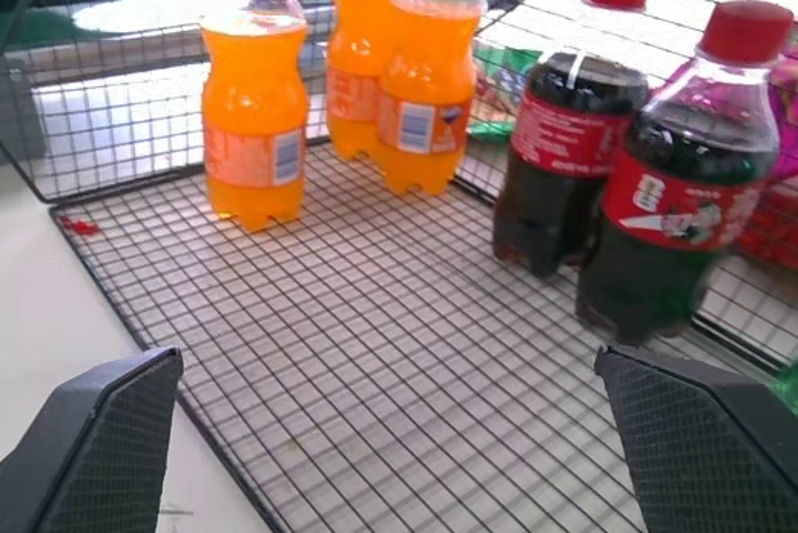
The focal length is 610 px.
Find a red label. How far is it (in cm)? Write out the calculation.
Position in the image: (666, 211)
Opposite edges: (670, 246), (685, 180)
Size in the image = sqrt((685 - 670)^2 + (246 - 180)^2) = 68 px
Actual size ≈ 3.0 cm
Depth = focal length * actual size / size in the image = 610 * 3.0 / 68 = 26.9 cm
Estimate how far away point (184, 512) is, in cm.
23.4
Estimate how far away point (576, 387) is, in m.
0.30
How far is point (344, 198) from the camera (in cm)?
42.3
